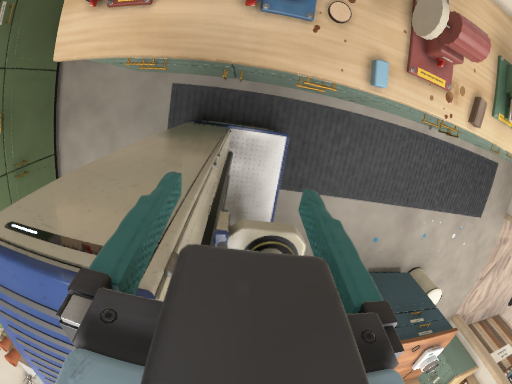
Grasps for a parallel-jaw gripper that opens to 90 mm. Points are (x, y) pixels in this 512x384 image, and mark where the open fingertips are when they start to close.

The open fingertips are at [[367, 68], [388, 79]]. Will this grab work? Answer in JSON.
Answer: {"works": true}

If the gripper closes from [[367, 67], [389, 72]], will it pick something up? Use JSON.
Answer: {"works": true}

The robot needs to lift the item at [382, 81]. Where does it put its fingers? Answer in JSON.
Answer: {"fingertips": [[367, 61], [389, 70]]}

